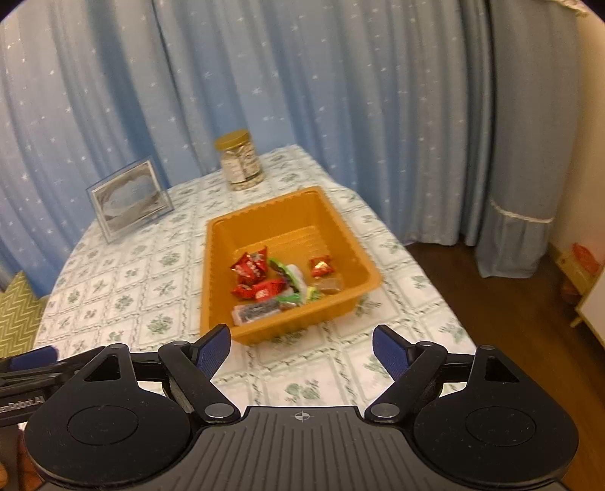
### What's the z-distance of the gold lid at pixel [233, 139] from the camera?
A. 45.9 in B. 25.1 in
B

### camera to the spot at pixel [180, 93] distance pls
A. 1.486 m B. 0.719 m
B

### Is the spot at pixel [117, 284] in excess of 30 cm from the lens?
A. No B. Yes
B

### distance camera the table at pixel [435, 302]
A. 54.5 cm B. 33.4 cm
B

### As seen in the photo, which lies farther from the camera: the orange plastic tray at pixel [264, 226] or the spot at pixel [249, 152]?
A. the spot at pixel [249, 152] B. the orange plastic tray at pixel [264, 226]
A

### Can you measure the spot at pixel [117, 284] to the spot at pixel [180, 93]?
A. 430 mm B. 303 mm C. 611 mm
C

